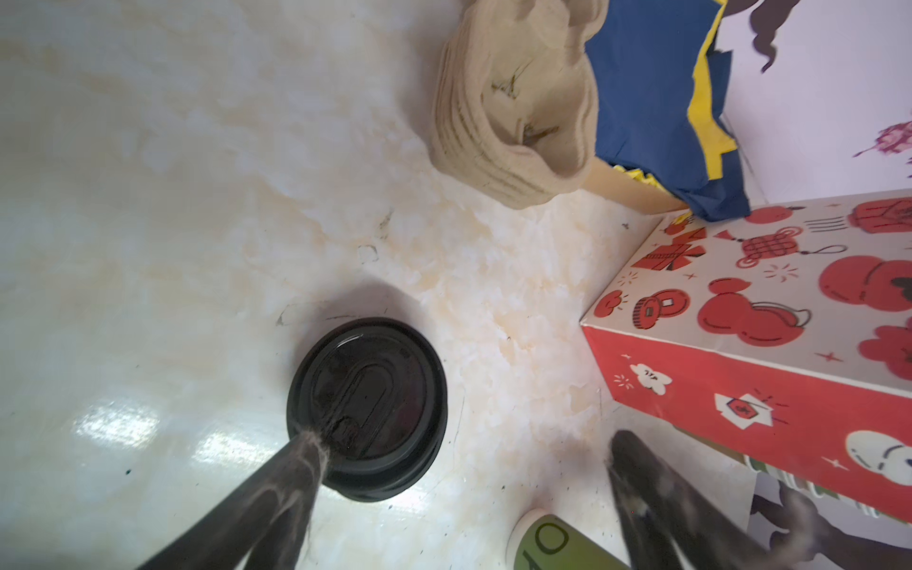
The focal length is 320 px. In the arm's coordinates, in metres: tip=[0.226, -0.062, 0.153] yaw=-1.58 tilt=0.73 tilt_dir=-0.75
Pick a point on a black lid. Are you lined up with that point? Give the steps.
Black lid: pixel (368, 386)
Where the gripper would land, going straight down: (359, 371)
Offset right in the image: about 0.005 m
Offset up in the image: about -0.009 m
Image right, in the arm's axes = (cos(yaw), sin(yaw)) = (cos(-1.58), sin(-1.58)) = (-0.009, -1.000)
Image up, in the arm's axes = (-sin(yaw), cos(yaw)) = (1.000, -0.009)
Move = offset right * image right + offset up * image up = 0.005 * (-0.009, -1.000) + (-0.009) * (1.000, -0.009) = (-0.009, -0.005) m
New position = tip + move = (0.226, -0.062) + (-0.009, -0.005) = (0.217, -0.067) m
Length of the move = sqrt((-0.009)^2 + (-0.005)^2) = 0.010 m
Lined up (within 0.02 m)? 0.010 < 0.02, so yes
